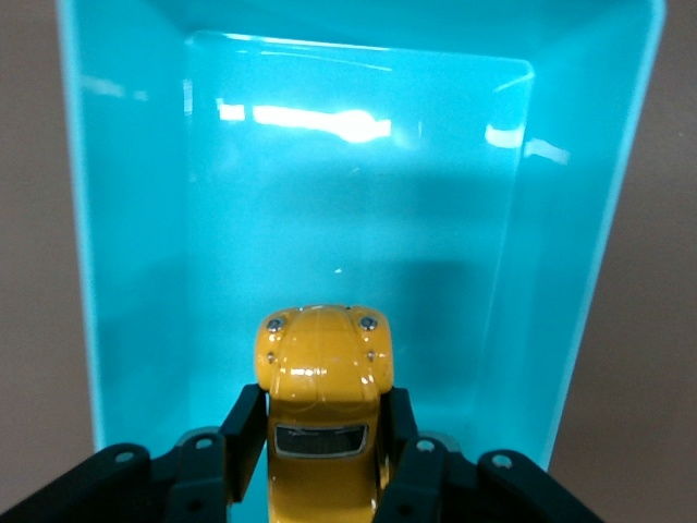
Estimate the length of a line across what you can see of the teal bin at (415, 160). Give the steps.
True size ≈ 24.7 cm
Edges: (78, 233), (607, 233)
Size in the image = 607 − 78 = 529 px
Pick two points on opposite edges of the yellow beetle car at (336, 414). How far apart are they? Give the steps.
True size ≈ 3.5 cm
Edges: (269, 414), (378, 414)
Size in the image = 378 − 269 = 109 px
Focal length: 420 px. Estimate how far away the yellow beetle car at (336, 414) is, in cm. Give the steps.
Depth = focal length × true size / size in the image = 420 × 3.5 / 109 = 13.5 cm
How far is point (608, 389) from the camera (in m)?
0.319
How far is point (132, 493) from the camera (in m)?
0.102
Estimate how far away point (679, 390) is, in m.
0.318
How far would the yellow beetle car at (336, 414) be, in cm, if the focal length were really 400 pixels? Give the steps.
Depth = focal length × true size / size in the image = 400 × 3.5 / 109 = 12.8 cm
